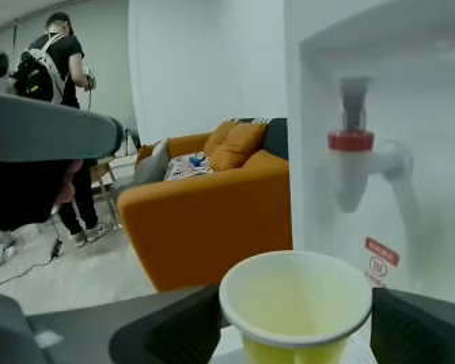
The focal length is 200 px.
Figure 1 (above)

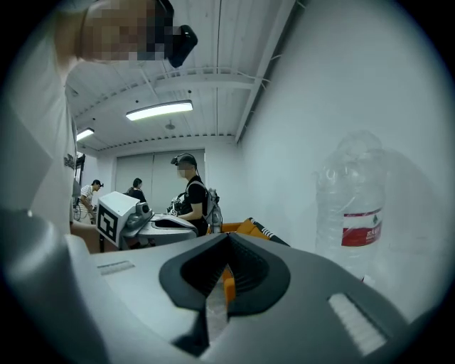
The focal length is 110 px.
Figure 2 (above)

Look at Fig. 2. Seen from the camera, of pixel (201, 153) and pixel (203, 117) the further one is pixel (201, 153).
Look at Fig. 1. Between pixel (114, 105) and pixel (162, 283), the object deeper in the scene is pixel (114, 105).
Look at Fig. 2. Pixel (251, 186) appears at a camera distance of 2.2 m.
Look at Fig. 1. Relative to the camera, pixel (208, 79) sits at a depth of 2.4 m.
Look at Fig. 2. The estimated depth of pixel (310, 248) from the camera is 0.6 m.
